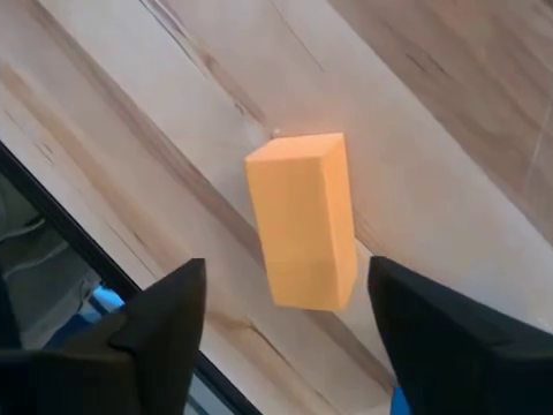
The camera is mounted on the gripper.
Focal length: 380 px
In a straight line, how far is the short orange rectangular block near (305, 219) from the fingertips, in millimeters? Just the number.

26

